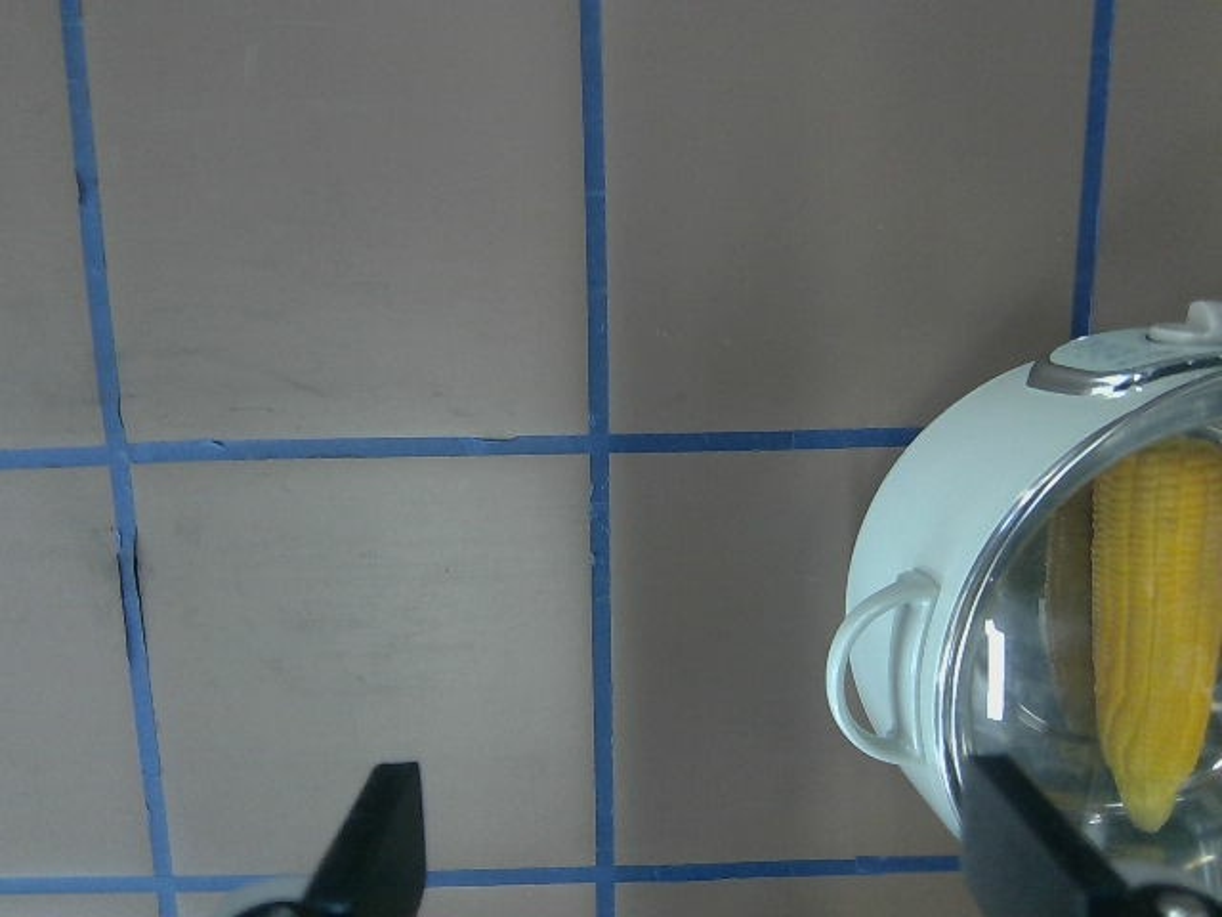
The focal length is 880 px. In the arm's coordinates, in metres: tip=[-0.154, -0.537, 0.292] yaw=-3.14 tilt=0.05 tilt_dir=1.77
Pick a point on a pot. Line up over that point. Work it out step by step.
Pot: at (953, 499)
Where the gripper would land: (635, 487)
Gap right in the image ≈ 0.122 m
Gap up in the image ≈ 0.013 m
Image right, in the arm's axes = (cos(yaw), sin(yaw)) = (cos(-3.14), sin(-3.14)) = (-1.000, -0.002)
Image up, in the arm's axes = (-sin(yaw), cos(yaw)) = (0.002, -1.000)
Move = gap right * image right + gap up * image up = 0.122 * (-1.000, -0.002) + 0.013 * (0.002, -1.000) = (-0.122, -0.013) m
Goal = tip + move = (-0.154, -0.537) + (-0.122, -0.013) = (-0.276, -0.550) m
Distance to move = sqrt((-0.122)^2 + (-0.013)^2) = 0.123 m
Lined up before the move (within 0.02 m)? 0.123 >= 0.02, so no
